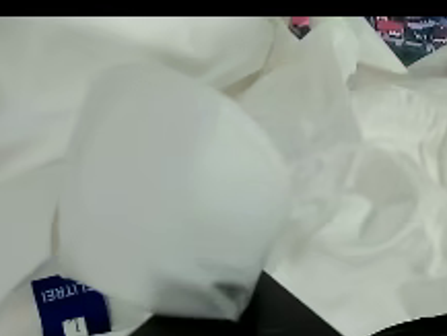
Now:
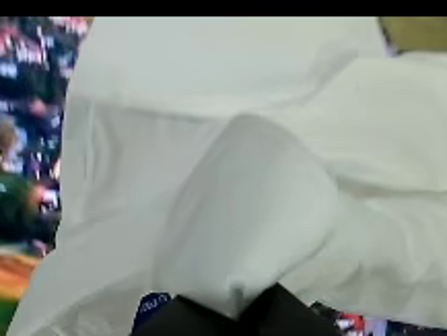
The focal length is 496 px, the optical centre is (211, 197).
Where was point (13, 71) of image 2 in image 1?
out of view
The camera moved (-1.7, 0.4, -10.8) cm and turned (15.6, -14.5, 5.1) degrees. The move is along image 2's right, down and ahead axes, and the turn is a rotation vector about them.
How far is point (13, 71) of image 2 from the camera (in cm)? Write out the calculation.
Match in image 1: out of view, so can't triangulate
Estimated depth ~ 35.4 cm
